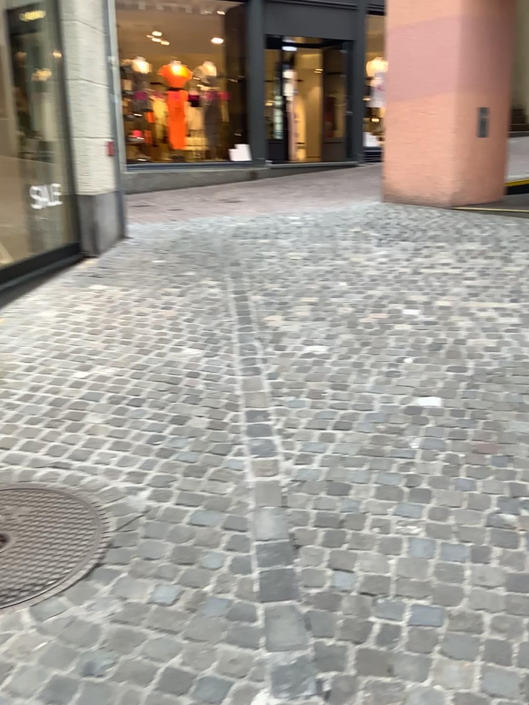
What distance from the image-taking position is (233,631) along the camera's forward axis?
2067 millimetres

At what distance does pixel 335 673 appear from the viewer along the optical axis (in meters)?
1.91

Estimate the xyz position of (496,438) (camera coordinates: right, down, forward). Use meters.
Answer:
(0.95, 0.35, 3.01)

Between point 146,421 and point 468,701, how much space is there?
6.21 ft

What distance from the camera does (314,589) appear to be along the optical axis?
7.30 feet

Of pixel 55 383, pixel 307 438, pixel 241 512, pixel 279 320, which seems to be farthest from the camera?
pixel 279 320

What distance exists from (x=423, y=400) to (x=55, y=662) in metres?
2.02

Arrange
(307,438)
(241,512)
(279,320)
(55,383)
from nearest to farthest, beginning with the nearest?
(241,512)
(307,438)
(55,383)
(279,320)

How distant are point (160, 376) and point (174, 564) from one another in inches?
60.9

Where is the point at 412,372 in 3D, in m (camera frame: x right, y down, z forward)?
(0.74, 0.10, 3.72)

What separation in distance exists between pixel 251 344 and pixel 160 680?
2.48 metres

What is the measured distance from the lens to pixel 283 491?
2742 mm

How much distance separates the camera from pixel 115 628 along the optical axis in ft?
6.82

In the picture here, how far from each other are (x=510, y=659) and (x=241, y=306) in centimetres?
327

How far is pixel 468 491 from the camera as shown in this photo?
266cm

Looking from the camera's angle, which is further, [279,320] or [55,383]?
[279,320]

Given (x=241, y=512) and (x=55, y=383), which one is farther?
(x=55, y=383)

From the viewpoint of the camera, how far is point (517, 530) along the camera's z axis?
2.42 metres

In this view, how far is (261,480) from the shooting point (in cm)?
282

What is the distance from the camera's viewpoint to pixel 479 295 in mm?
4801

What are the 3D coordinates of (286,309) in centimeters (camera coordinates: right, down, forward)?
(14, -27, 479)

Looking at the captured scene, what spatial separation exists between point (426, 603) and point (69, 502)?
1.32 metres
